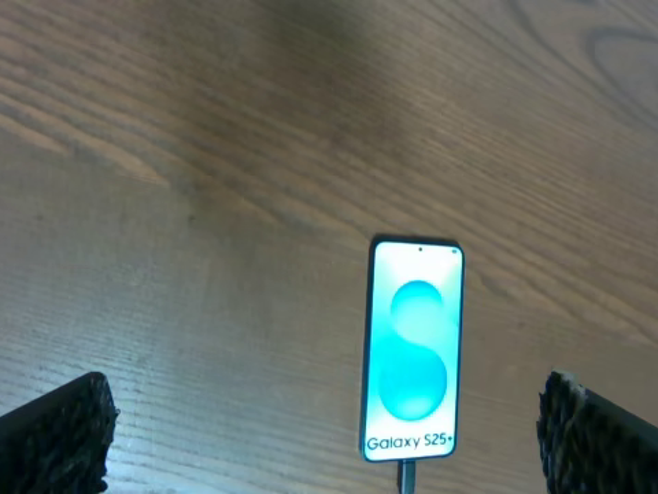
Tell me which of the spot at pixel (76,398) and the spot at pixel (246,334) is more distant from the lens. spot at pixel (246,334)
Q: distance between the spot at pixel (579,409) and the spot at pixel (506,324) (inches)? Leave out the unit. 11.3
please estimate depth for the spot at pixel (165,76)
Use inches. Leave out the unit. 11.3
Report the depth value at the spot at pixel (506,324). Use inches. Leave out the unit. 14.0
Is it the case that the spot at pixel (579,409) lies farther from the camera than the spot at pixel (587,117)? Nope
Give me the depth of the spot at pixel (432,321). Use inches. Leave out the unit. 12.8
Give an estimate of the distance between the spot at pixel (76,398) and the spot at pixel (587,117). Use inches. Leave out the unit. 17.2
